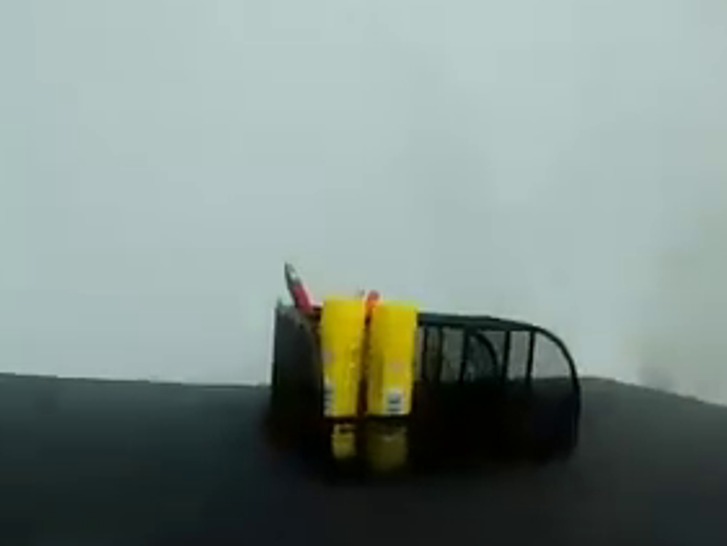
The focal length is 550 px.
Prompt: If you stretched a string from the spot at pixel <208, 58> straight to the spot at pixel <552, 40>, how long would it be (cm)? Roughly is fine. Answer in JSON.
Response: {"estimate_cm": 51}

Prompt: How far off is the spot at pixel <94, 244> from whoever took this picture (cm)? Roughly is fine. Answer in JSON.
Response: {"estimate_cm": 53}

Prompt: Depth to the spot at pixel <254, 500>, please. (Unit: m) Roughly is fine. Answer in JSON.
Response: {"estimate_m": 0.28}

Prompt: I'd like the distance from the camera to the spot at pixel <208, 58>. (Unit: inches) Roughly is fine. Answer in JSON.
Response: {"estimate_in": 22}

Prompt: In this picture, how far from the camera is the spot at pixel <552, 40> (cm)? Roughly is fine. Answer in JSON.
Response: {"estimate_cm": 76}

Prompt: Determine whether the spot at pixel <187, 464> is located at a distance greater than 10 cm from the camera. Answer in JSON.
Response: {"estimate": true}

